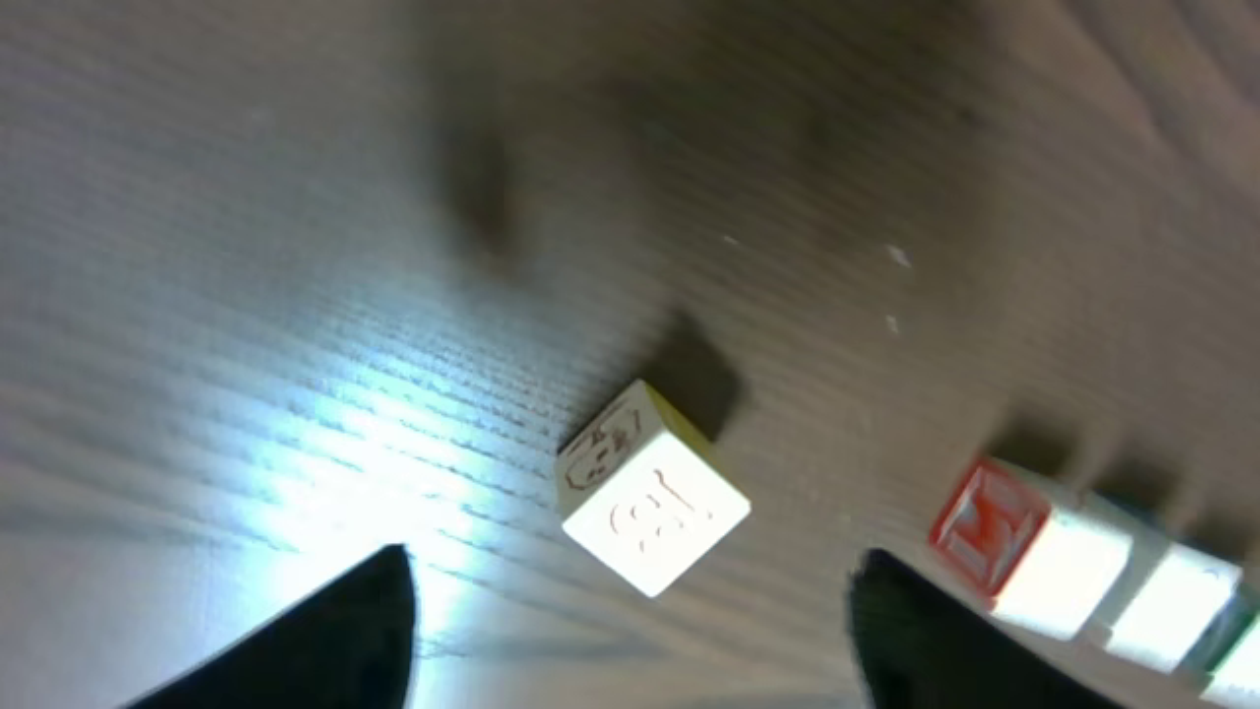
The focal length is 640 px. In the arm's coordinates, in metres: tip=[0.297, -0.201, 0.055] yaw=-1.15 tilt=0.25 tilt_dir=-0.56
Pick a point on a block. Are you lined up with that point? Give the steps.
Block: at (654, 505)
Spot straight below the gripper: (589, 456)
Offset right in the image ≈ 0.012 m
Offset up in the image ≈ -0.008 m
Image right, in the arm's axes = (cos(yaw), sin(yaw)) = (cos(-1.15), sin(-1.15)) = (0.408, -0.913)
Image up, in the arm's axes = (-sin(yaw), cos(yaw)) = (0.913, 0.408)
Move = offset right × image right + offset up × image up = 0.012 × (0.408, -0.913) + (-0.008) × (0.913, 0.408) = (-0.002, -0.014) m
Target = tip + move = (0.297, -0.201) + (-0.002, -0.014) = (0.295, -0.215) m
Length of the move = √((-0.002)² + (-0.014)²) = 0.014 m
Lined up (within 0.02 m)? 0.014 < 0.02, so yes
